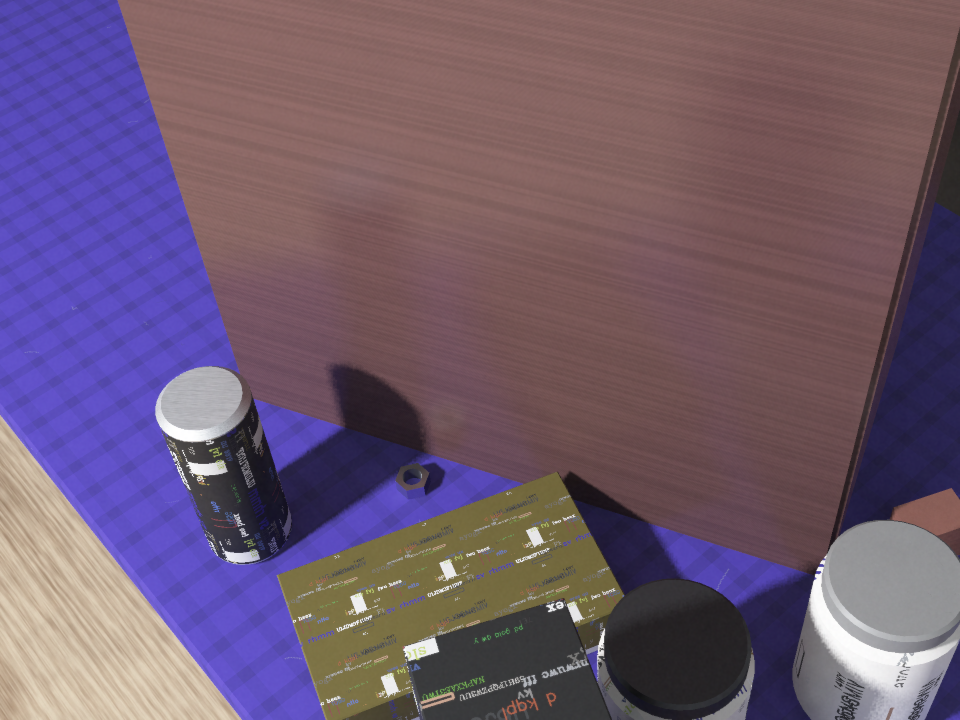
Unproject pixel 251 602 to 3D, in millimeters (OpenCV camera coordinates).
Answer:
(-137, 146, 778)

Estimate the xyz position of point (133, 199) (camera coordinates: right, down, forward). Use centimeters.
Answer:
(-27.4, -12.7, 102.3)

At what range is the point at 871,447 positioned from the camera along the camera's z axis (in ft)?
2.690

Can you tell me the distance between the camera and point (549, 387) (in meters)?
0.734

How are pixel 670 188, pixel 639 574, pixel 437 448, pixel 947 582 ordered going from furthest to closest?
pixel 437 448
pixel 639 574
pixel 947 582
pixel 670 188

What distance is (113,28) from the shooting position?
1.177 m

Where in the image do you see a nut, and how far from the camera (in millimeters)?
[415, 488], 811 millimeters

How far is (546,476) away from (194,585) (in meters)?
0.225

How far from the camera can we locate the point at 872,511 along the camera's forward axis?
0.789 m

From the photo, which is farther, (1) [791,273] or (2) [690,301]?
(2) [690,301]

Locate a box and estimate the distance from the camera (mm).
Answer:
(442, 591), 730 mm

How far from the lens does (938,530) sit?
73.9cm

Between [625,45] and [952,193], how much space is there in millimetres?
606

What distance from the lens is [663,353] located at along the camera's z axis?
0.671 metres

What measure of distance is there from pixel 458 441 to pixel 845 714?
282 mm

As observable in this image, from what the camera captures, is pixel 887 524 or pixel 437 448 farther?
pixel 437 448

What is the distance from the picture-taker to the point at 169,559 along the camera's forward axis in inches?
31.56

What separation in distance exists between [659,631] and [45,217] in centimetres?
62.1

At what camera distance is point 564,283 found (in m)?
0.663
